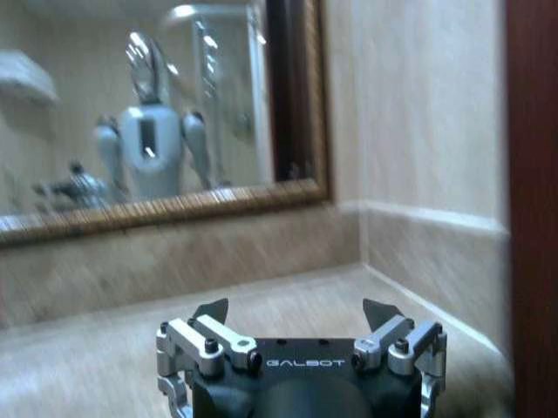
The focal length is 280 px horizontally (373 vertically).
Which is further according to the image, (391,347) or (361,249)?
(361,249)

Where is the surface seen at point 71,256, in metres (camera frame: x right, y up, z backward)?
(-0.416, -0.062, -0.558)

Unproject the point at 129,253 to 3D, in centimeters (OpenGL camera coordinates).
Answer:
(-31.0, -5.9, -57.4)

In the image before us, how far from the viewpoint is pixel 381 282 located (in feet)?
1.81

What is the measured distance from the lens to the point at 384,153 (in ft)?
1.87

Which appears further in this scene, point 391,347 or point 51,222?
point 51,222

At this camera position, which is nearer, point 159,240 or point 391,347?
point 391,347

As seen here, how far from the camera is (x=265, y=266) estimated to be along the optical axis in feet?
2.01

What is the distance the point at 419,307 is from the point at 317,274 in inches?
8.55

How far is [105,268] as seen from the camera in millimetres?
572

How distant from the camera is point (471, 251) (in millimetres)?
377

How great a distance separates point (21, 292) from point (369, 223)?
71.1 centimetres

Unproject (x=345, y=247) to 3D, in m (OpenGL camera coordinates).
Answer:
(0.141, -0.054, -0.629)

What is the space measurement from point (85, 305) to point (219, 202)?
0.31m

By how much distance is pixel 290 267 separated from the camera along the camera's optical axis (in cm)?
61.8

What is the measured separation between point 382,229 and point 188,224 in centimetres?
39.2

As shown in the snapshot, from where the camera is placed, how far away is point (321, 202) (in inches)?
23.96

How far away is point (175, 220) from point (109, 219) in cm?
12.1

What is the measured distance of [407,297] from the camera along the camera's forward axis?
0.49 m

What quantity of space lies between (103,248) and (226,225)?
246 millimetres

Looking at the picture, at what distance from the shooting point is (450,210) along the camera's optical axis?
1.373ft
